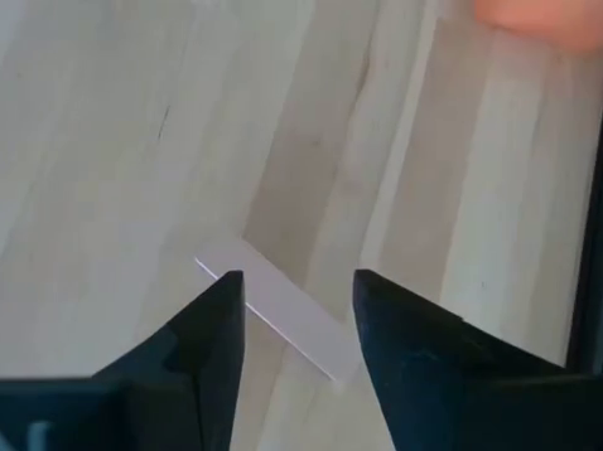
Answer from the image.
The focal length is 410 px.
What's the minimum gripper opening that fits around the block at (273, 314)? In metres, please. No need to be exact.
To fit around the block at (273, 314), the fingers should spread 0.03 m.
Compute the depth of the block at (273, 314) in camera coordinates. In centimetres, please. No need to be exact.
Relative to the camera, the block at (273, 314) sits at a depth of 27 cm.
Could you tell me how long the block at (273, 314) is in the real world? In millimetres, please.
Taking its longest dimension, the block at (273, 314) measures about 127 mm.
